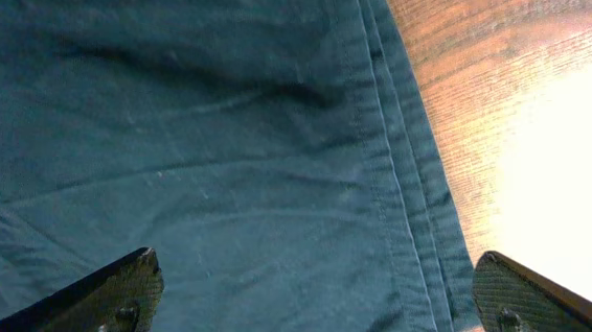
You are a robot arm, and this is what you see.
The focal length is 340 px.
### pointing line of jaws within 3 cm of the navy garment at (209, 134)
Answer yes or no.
No

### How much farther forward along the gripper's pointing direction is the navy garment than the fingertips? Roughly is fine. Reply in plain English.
In the pointing direction, the distance still to close between the jaws and the navy garment is 9 cm.

